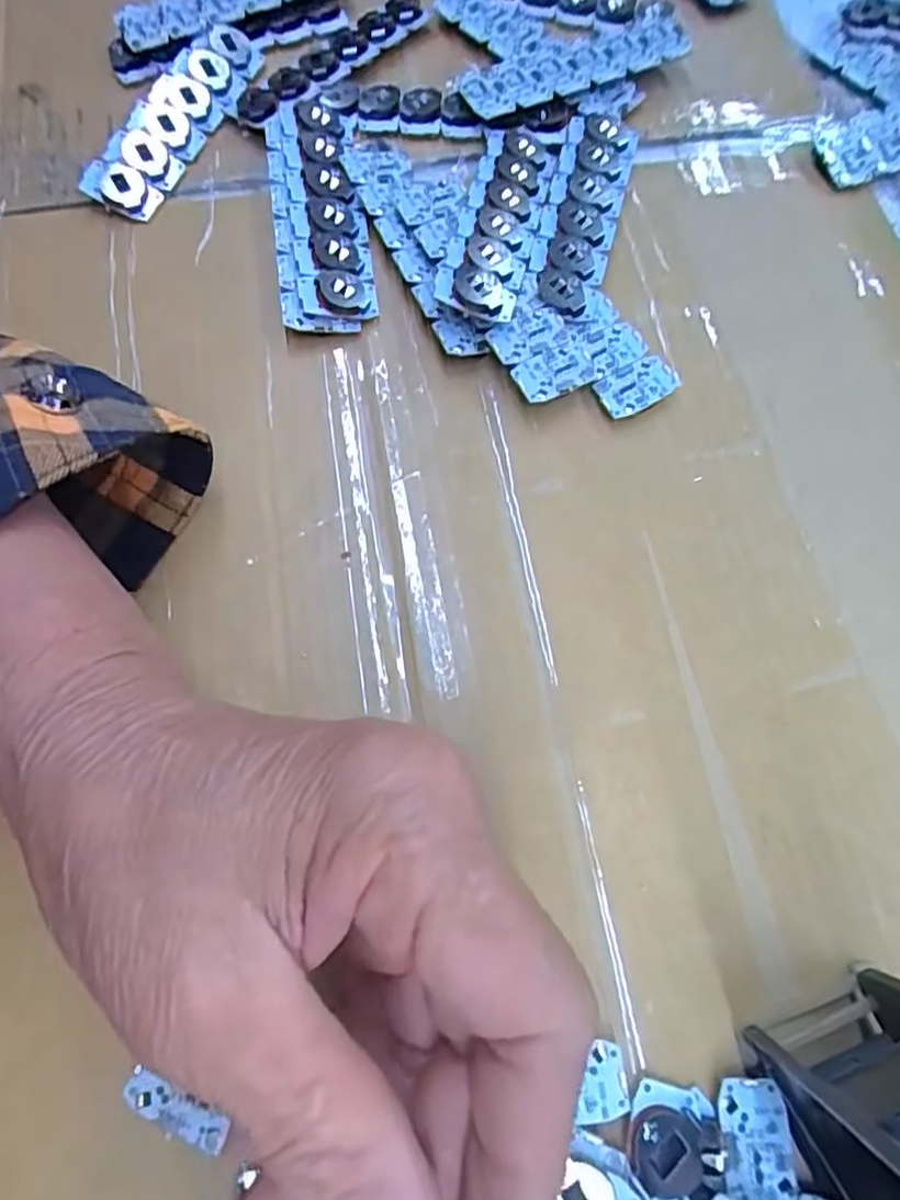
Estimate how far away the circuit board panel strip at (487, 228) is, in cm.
26.7
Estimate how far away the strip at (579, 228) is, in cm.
27.7
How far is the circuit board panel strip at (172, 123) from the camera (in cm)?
29.1
